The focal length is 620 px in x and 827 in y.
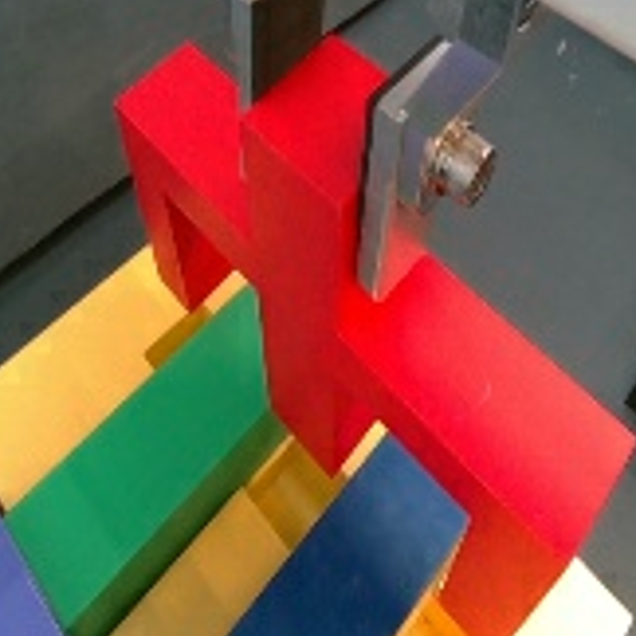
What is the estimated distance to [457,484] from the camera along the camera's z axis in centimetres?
14.2

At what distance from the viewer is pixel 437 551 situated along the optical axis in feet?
0.684

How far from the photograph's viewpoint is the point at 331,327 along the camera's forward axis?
0.150 meters

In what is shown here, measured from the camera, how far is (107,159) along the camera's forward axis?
36.0 cm

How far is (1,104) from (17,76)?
0.014 m

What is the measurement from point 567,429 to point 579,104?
0.378m

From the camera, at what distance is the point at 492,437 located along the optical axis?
0.138m

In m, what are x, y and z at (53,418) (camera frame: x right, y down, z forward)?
(-0.107, 0.030, 0.243)

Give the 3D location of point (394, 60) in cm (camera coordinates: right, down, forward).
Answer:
(5.7, -14.4, 46.2)

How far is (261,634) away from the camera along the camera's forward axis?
190 millimetres

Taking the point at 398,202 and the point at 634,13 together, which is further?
the point at 398,202

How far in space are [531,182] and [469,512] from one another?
1.021 ft

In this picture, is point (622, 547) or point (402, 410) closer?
point (402, 410)

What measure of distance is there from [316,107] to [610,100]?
16.04 inches

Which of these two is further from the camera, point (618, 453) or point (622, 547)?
point (622, 547)

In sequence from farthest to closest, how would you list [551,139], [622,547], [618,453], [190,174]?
[551,139]
[622,547]
[190,174]
[618,453]

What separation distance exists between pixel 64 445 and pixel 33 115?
0.165 m

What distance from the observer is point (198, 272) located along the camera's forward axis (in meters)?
0.225

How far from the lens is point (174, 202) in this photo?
0.614 feet

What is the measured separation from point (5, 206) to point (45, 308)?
4.7 cm

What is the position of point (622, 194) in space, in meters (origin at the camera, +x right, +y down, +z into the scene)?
(0.205, -0.062, 0.422)

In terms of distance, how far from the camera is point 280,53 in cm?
13.7

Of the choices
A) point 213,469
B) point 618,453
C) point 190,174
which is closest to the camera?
point 618,453
